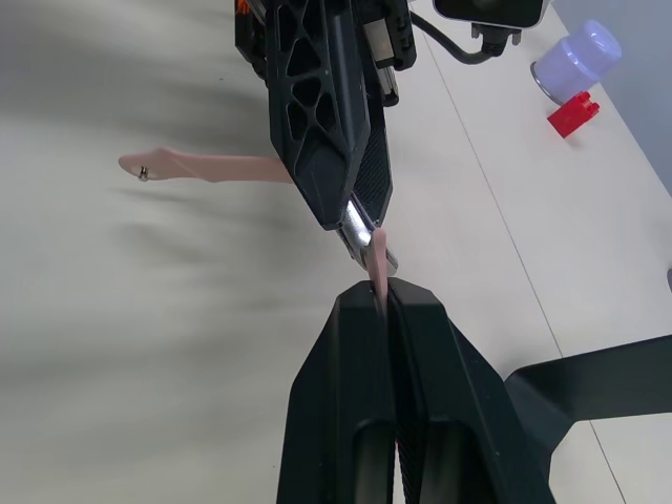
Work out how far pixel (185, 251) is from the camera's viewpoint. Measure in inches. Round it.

7in

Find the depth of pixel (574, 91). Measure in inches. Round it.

19in

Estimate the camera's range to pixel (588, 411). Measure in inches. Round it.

9in

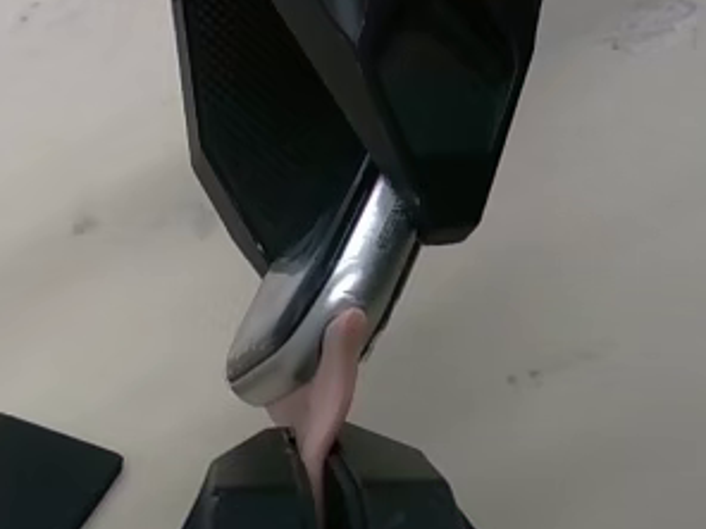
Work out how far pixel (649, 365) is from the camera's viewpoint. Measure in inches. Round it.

8in

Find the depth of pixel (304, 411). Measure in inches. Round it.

4in

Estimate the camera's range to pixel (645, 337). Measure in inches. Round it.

8in

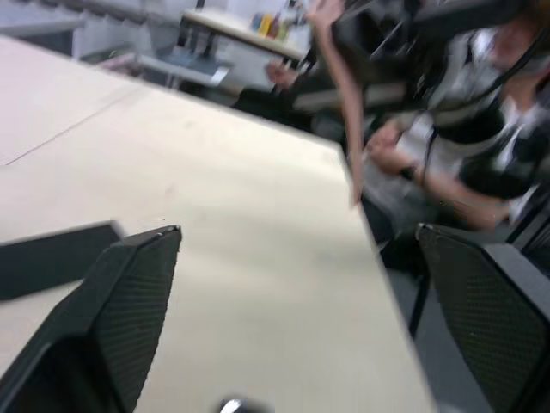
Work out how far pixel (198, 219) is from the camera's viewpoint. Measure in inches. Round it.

12in

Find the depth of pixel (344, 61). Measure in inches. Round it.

7in

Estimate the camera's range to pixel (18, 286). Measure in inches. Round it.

8in

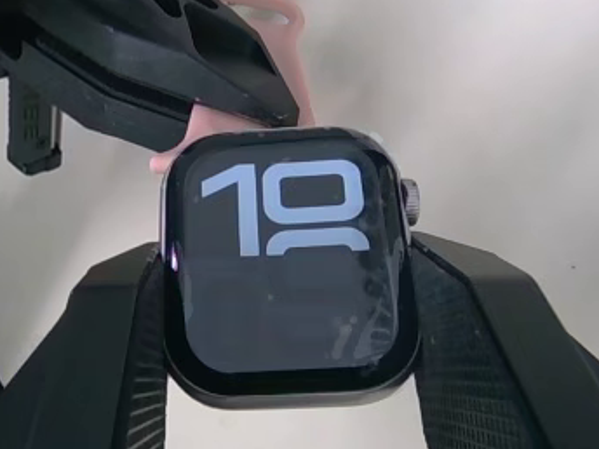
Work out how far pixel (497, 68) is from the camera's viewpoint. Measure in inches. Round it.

7in

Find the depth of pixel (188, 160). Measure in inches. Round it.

4in

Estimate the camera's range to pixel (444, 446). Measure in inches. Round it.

3in

